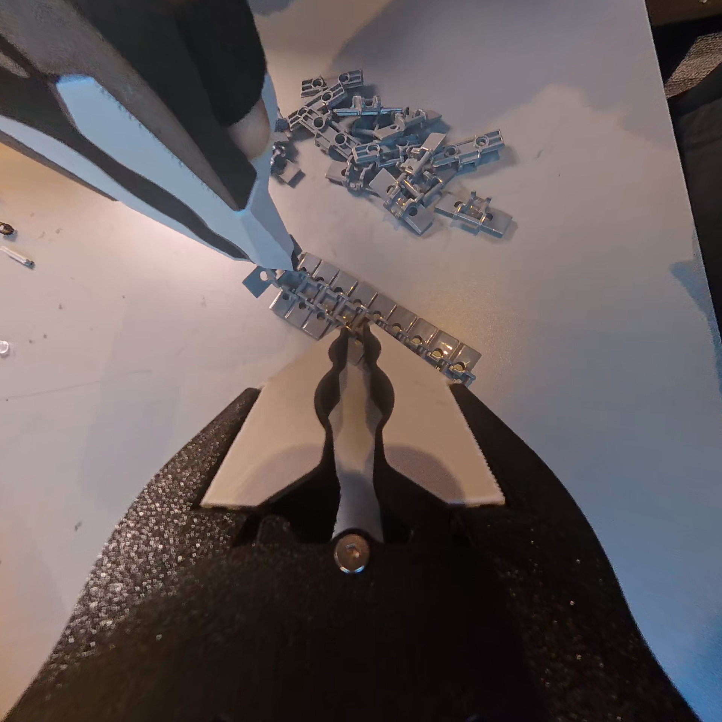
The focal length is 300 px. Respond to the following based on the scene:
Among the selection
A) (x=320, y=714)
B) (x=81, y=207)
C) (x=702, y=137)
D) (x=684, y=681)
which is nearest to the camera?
(x=320, y=714)

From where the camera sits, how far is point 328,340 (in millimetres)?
122

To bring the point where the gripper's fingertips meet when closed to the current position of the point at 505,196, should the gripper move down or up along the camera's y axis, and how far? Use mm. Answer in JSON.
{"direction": "up", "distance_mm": 73}

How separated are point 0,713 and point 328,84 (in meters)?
0.382

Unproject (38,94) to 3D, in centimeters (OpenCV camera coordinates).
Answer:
(-8.5, -7.0, 7.9)

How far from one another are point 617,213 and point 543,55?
0.339ft

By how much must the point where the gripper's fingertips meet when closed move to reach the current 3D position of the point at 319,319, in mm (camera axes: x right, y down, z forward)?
(-22, -8, 10)

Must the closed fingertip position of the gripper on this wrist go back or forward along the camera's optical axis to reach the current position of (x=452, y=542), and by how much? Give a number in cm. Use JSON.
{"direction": "back", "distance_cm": 9.5}

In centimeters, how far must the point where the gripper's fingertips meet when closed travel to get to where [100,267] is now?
17.2

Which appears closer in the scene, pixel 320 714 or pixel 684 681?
pixel 320 714

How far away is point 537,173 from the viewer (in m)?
0.160

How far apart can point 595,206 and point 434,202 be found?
79 mm

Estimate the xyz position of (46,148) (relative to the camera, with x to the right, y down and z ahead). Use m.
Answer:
(-0.095, -0.064, 0.092)

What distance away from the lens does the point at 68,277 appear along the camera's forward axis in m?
0.191

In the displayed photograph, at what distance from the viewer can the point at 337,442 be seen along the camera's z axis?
0.152 metres

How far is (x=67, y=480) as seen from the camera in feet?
0.552

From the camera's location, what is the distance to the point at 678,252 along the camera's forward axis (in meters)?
0.143

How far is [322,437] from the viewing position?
3.10 inches

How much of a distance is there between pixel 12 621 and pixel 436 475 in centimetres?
24.4

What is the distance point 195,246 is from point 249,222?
4.06 inches

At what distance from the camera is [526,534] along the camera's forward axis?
0.059 meters

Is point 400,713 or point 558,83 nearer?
point 400,713

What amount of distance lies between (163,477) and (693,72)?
1.554 meters

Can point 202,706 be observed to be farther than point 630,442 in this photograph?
No

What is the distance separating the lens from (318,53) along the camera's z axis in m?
0.193

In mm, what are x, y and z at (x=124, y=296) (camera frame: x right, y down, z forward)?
(-143, -39, 184)

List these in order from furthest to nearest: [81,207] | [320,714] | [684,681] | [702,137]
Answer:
[81,207] > [702,137] > [684,681] > [320,714]
